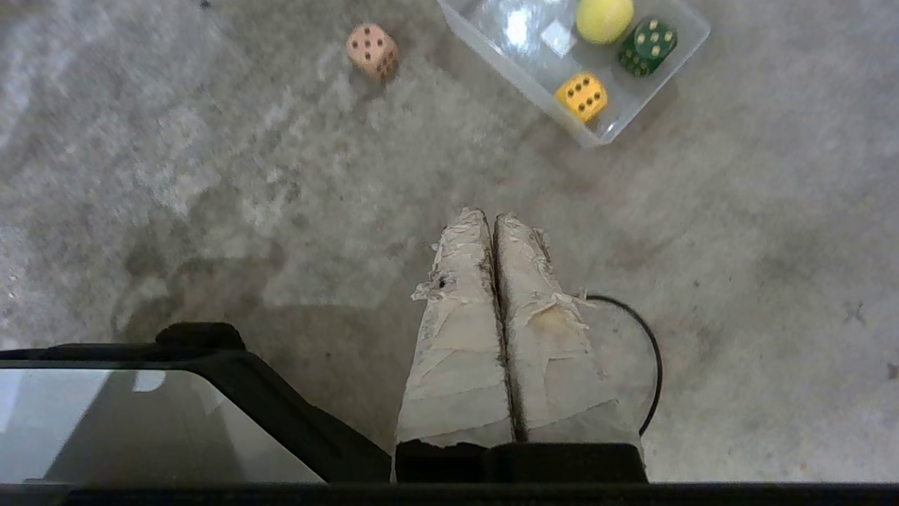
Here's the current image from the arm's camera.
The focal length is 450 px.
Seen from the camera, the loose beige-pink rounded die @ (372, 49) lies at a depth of 544 mm.
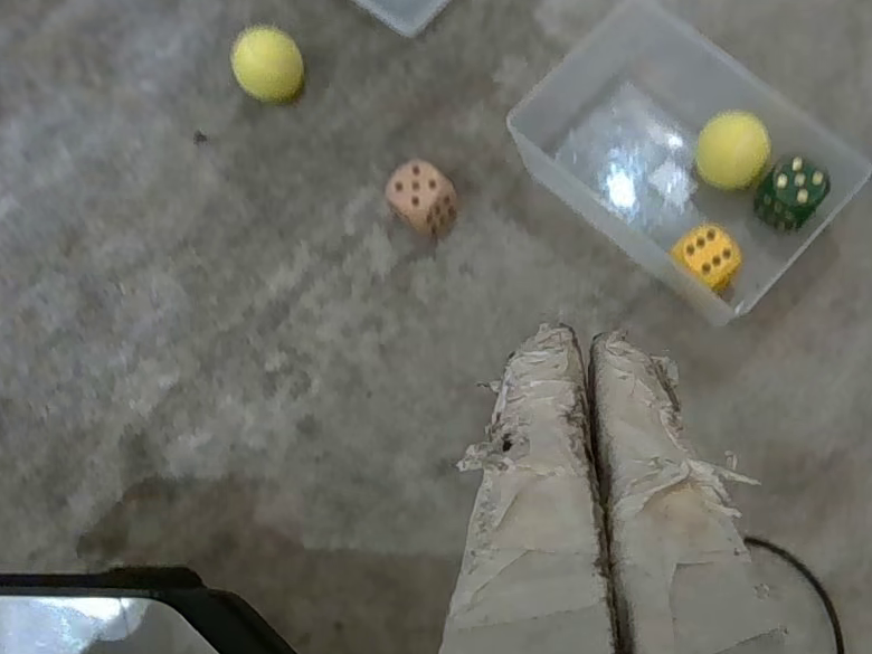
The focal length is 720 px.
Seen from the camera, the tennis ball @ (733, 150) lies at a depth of 626 mm.
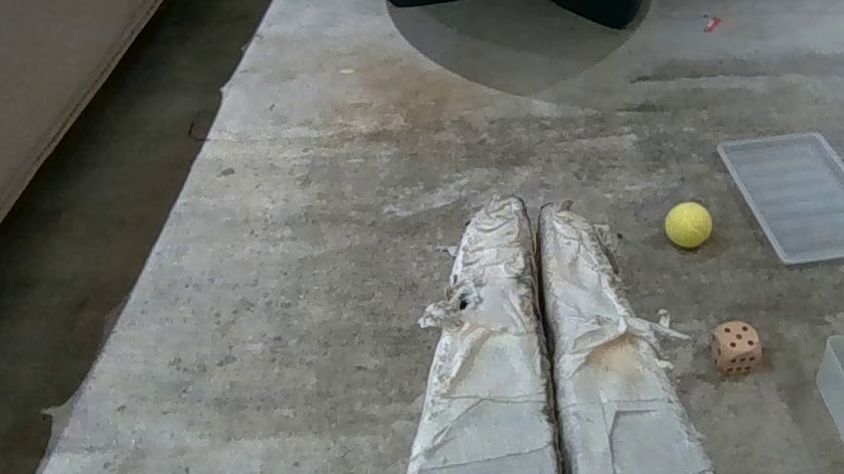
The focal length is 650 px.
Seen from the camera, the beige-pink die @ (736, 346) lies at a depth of 795 mm.
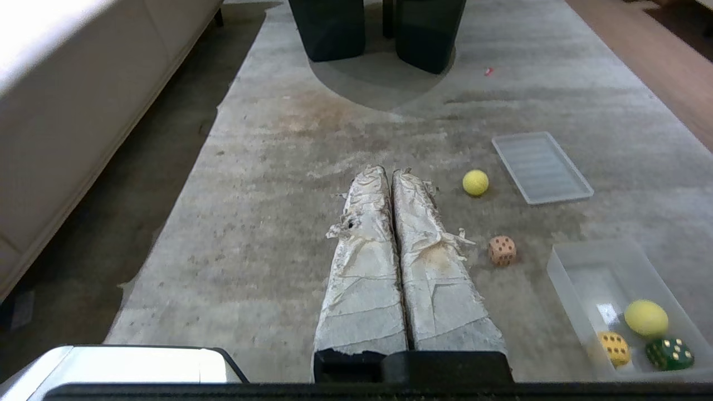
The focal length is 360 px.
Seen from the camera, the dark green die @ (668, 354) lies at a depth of 631 mm.
